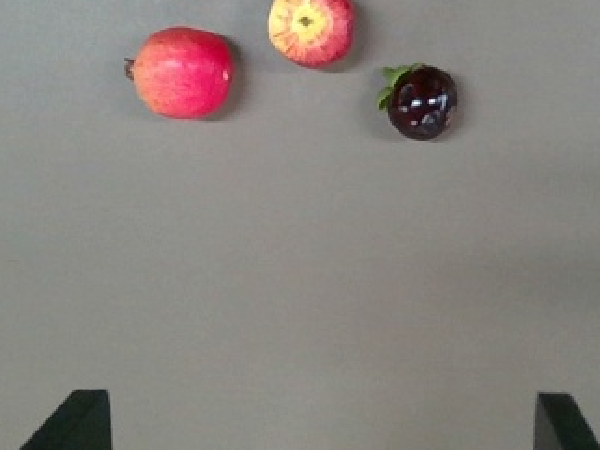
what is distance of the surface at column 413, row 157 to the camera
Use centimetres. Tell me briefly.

The camera sees the surface at column 413, row 157 at a depth of 62.4 cm.

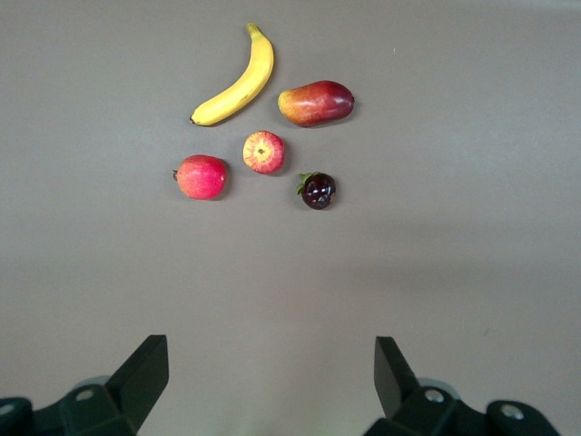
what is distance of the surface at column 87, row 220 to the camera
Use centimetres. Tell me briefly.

The camera sees the surface at column 87, row 220 at a depth of 65.3 cm.

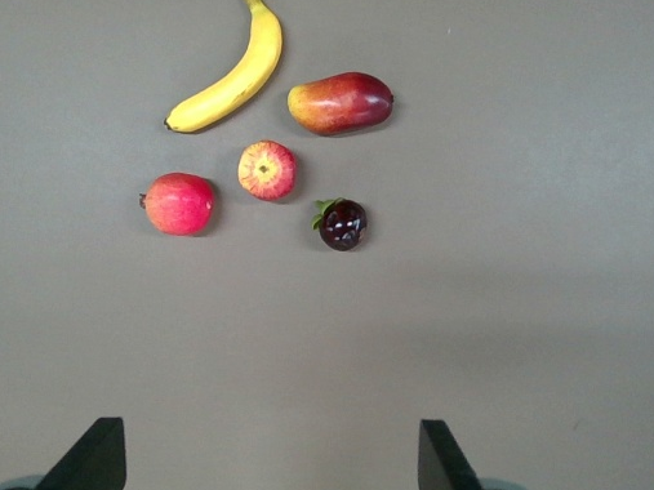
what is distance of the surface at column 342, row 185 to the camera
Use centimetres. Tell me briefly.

The camera sees the surface at column 342, row 185 at a depth of 63.4 cm.

